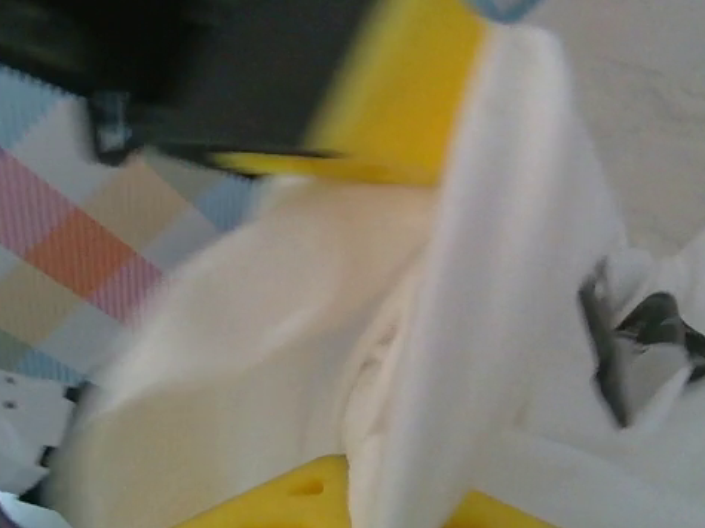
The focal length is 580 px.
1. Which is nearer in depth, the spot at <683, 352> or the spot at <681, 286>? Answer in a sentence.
It's the spot at <683, 352>.
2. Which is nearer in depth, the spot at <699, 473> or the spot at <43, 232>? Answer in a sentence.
It's the spot at <699, 473>.
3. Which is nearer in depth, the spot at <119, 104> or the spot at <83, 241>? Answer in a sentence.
It's the spot at <119, 104>.
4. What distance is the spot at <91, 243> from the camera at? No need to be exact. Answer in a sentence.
That's 65 cm.
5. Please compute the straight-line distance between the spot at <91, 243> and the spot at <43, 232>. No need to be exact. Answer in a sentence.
It's about 5 cm.
